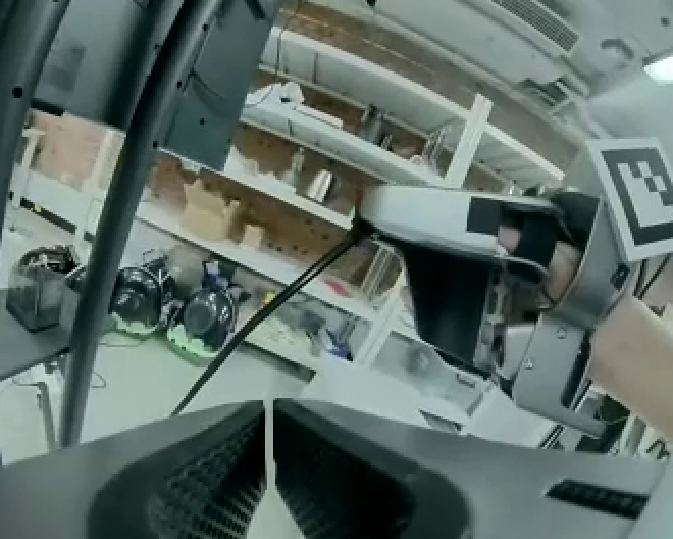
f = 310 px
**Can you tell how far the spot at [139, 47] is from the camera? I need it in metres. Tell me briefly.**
Seen from the camera, the spot at [139, 47] lies at a depth of 0.327 metres.

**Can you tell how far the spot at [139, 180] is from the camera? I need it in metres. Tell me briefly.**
Seen from the camera, the spot at [139, 180] lies at a depth of 0.367 metres.

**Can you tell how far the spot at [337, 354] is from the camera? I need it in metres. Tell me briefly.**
Seen from the camera, the spot at [337, 354] lies at a depth of 2.027 metres.

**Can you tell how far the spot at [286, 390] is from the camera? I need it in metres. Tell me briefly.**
Seen from the camera, the spot at [286, 390] lies at a depth of 1.744 metres.

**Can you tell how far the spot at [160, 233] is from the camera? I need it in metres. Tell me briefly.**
Seen from the camera, the spot at [160, 233] lies at a depth of 2.135 metres.

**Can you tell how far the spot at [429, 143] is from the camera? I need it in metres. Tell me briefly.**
Seen from the camera, the spot at [429, 143] lies at a depth of 2.270 metres.

